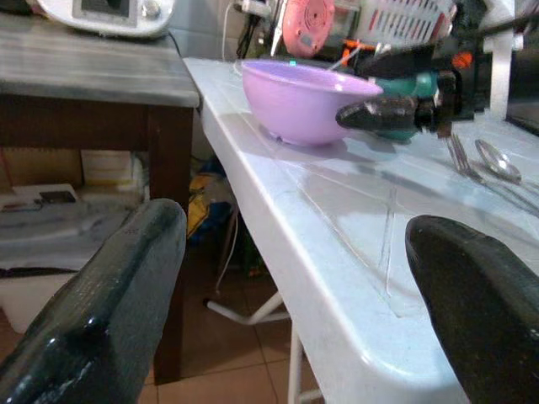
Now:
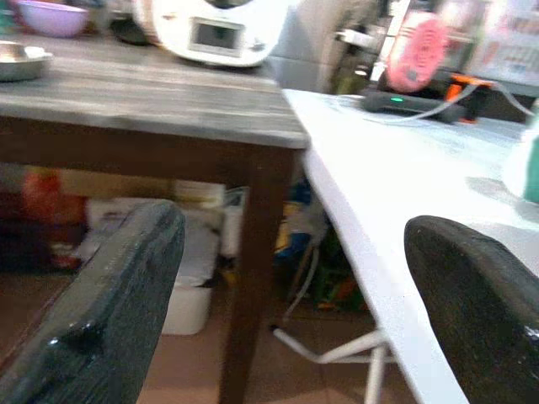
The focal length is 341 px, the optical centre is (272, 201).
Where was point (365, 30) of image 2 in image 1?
[263, 0]
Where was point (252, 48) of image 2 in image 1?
[147, 16]
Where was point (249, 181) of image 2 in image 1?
[149, 145]
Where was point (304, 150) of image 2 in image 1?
[199, 109]
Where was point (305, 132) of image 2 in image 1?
[198, 91]
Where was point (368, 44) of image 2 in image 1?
[266, 12]
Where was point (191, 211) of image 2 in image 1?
[105, 195]
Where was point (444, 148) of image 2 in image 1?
hidden
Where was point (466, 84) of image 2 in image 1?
[355, 48]
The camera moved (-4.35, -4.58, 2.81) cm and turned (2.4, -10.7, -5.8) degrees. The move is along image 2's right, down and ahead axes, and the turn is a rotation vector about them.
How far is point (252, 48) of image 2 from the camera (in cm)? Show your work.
Match in image 1: (147, 16)
Lens distortion: small
Corrected for the turn = (147, 16) rotated by (-2.4, 10.7, 5.8) degrees = (234, 34)
Disparity in x = 234 - 252 = -18 px
Pixels from centre = 234 - 272 = -38 px
Depth = (focal length * move right - pixels from centre * move ahead) / disparity = (341 * (-4.35) - (-38) * 2.81) / (-18) = (-1483.35 - (-106.78)) / (-18) = -1376.57 / (-18) = 76.5 cm
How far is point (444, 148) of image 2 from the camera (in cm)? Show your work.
Match in image 1: hidden, so can't triangulate
Depth: about 51.6 cm
